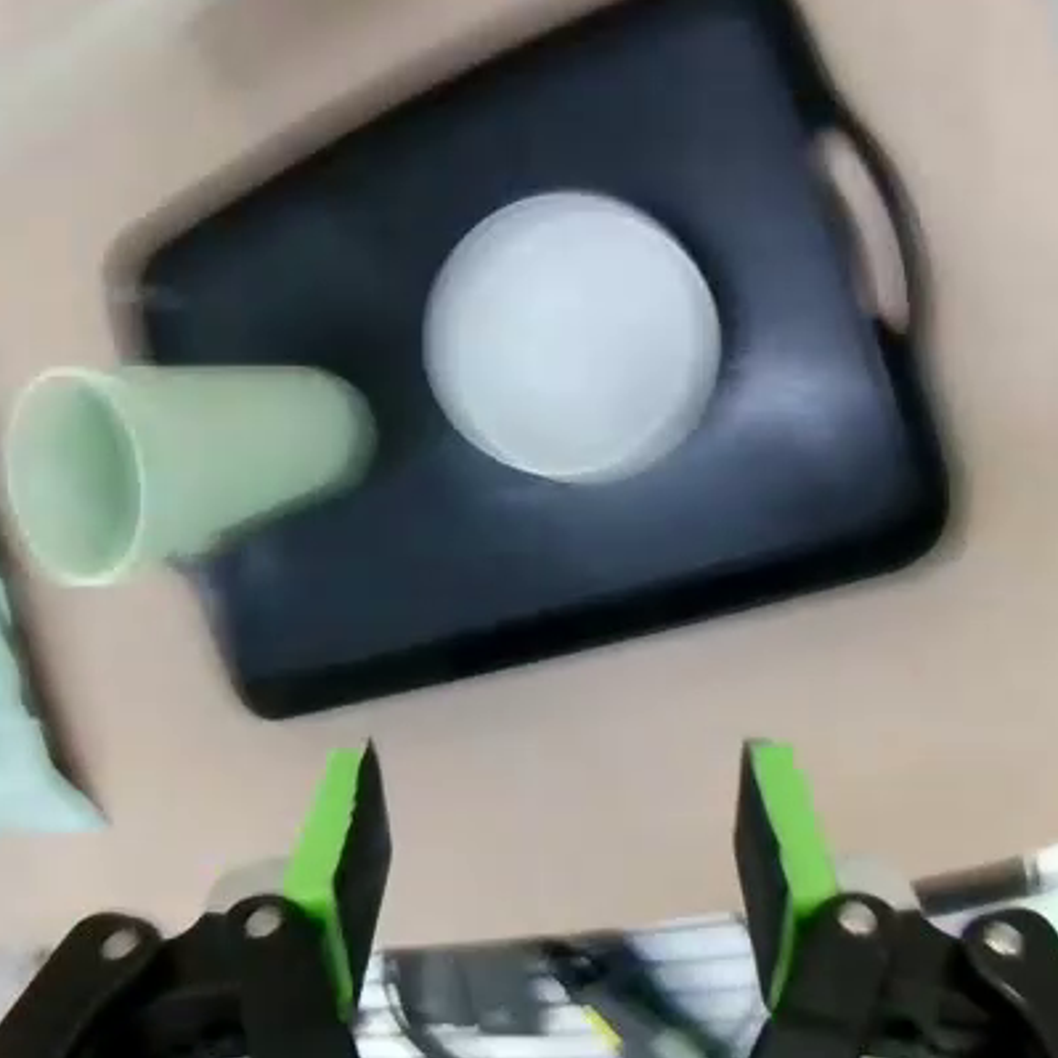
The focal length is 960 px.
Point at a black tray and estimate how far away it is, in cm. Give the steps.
Position in the image: (751, 544)
Endpoints: (466, 71), (613, 641)
Span in pixels = √((613 - 466)² + (641 - 71)²) = 589 px
Physical span ≈ 28.1 cm
Distance from the camera = focal length · physical span / span in pixels = 960 · 28.1 / 589 = 45.8 cm
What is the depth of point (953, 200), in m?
0.365
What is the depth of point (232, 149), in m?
0.485
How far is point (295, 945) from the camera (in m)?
0.097
